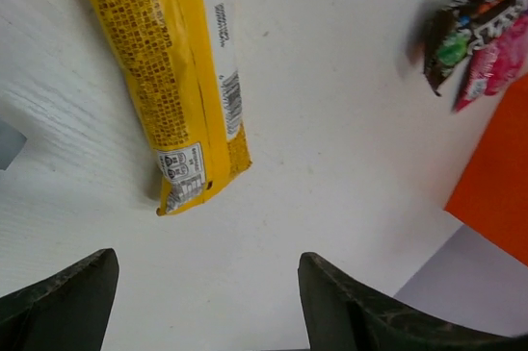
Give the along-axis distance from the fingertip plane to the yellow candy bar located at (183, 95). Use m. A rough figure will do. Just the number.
0.06
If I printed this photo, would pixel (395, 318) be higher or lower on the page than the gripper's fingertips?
lower
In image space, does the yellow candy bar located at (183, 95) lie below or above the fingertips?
above
